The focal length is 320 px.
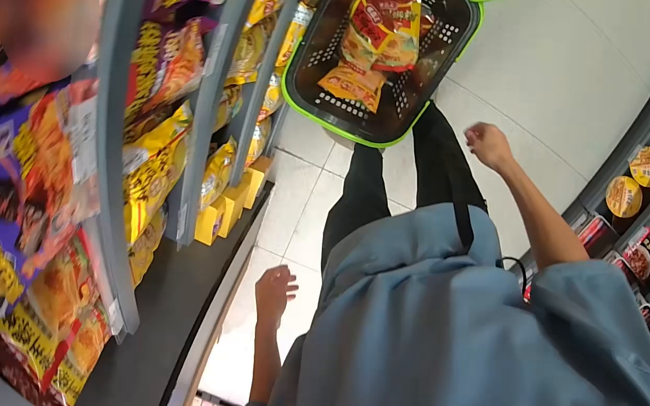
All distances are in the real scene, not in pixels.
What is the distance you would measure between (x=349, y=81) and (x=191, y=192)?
624 millimetres

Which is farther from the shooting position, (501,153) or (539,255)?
(501,153)

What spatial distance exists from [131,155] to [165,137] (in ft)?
0.287

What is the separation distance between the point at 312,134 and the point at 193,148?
78.6cm

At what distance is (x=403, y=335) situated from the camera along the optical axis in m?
0.270

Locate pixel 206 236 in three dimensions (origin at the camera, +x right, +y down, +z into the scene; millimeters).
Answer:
(-404, 108, 1031)

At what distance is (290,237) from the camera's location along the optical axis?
1.707 meters

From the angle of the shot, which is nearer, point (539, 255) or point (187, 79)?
point (539, 255)

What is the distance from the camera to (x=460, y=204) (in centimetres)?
50.2

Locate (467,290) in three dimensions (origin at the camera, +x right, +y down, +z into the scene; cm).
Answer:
(15.0, 9.2, 30.6)

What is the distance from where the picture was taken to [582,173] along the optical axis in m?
1.161

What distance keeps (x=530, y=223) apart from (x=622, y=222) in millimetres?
1255

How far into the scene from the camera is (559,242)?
35.9 centimetres

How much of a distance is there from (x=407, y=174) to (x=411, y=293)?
1.057 metres

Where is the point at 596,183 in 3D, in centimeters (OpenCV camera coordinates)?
(128.7, -13.4, 113.1)

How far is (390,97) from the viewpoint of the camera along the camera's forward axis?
1048 millimetres

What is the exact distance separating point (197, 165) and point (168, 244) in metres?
0.421

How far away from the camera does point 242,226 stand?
1.229 meters

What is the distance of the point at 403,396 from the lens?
0.633ft

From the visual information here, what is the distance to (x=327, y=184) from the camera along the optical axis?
149.0cm
